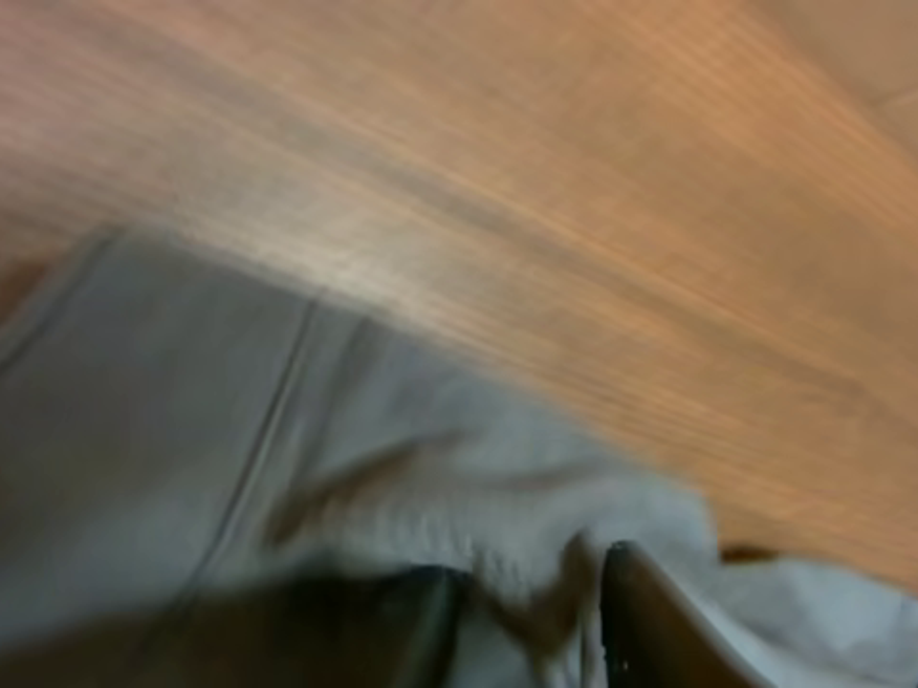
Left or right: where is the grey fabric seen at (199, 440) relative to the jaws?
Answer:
Left.
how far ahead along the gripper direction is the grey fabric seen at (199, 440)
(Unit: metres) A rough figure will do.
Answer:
About 0.06 m.
